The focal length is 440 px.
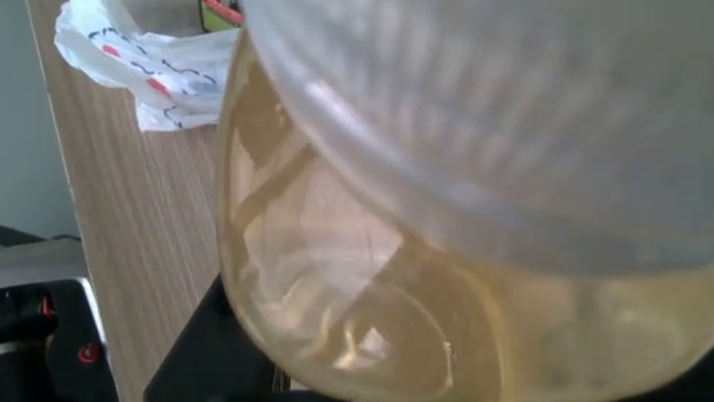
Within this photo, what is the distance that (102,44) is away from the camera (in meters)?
0.31

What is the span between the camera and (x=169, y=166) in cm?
32.1

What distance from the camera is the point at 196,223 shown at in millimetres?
309

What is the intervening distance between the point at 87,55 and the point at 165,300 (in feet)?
0.59

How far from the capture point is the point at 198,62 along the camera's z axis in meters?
0.31

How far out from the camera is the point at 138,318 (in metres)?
0.28

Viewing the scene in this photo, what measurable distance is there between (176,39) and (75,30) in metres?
0.08

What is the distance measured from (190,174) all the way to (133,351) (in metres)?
0.12

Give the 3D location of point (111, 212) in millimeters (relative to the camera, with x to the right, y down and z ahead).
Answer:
(-164, 8, 298)

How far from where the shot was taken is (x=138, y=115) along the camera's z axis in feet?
1.08

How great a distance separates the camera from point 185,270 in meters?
0.29

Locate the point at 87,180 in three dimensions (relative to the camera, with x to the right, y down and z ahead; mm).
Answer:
(-183, -14, 303)

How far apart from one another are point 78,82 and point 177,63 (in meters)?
0.08

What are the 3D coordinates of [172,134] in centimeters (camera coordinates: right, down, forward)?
(-13.7, -5.0, 33.1)

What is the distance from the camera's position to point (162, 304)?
0.28m

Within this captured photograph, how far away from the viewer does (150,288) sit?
28.5 centimetres
